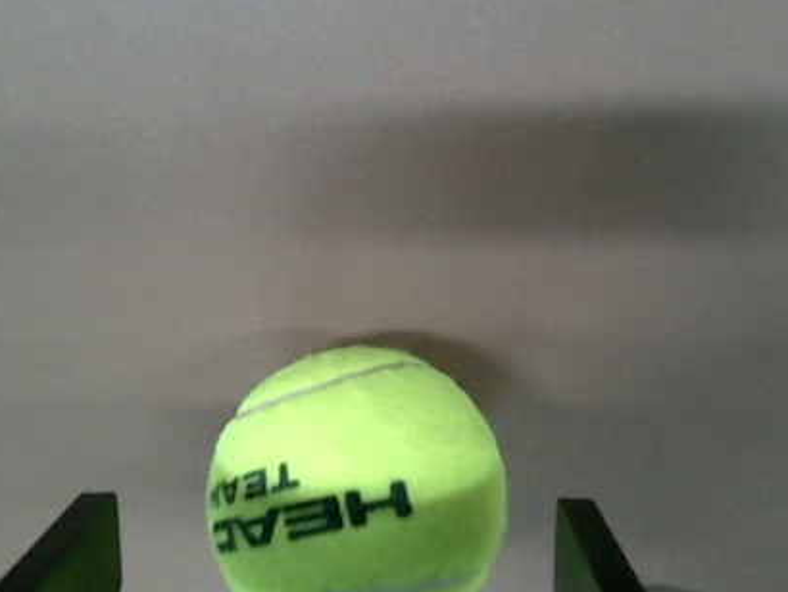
To get the tool pointing straight at the tennis ball at pixel 360,489, which way do I go and by how much?
Move the gripper 0.004 meters right and 0.015 meters up.

i need the depth for the tennis ball at pixel 360,489
Close to 0.143 meters.

